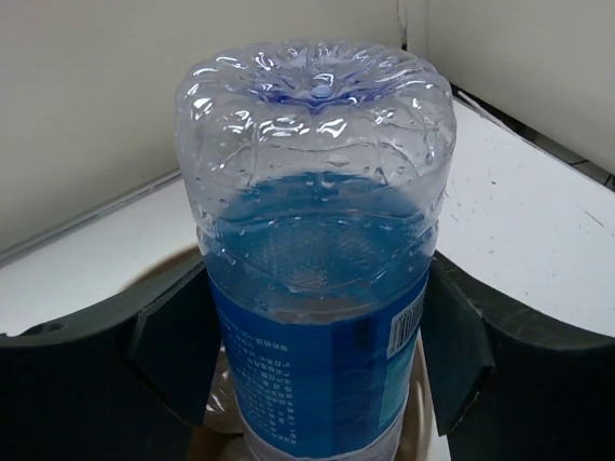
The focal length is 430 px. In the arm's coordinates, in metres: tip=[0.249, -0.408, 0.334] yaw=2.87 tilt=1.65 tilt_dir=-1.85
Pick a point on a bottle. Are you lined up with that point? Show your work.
Bottle: pixel (315, 147)
Where the gripper would land if lowered straight down: (321, 253)
Error right in the picture ≈ 0.004 m
Error up in the picture ≈ 0.000 m
Picture right, in the arm's axes = (cos(yaw), sin(yaw)) = (cos(2.87), sin(2.87)) = (-0.963, 0.268)
Picture up, in the arm's axes = (-sin(yaw), cos(yaw)) = (-0.268, -0.963)
Move = error right × picture right + error up × picture up = 0.004 × (-0.963, 0.268) + 0.000 × (-0.268, -0.963) = (-0.004, 0.001) m
Goal = tip + move = (0.249, -0.408) + (-0.004, 0.001) = (0.245, -0.407) m
Length of the move = √((-0.004)² + 0.001²) = 0.004 m
Lined up (within 0.02 m)? 0.004 < 0.02, so yes
